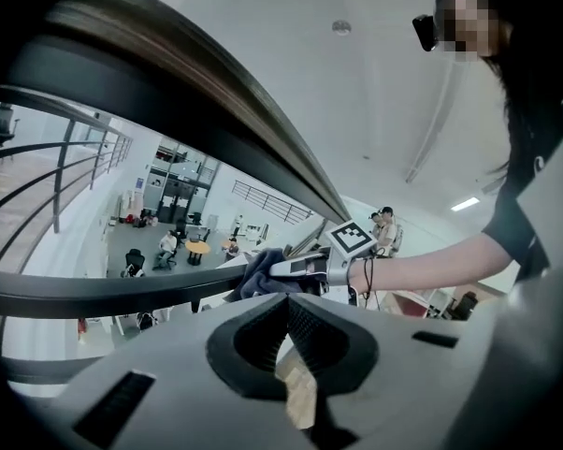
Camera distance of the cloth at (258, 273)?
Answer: 0.26 m
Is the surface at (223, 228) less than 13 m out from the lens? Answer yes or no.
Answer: yes
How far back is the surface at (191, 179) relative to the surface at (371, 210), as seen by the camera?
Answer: 2.47 m
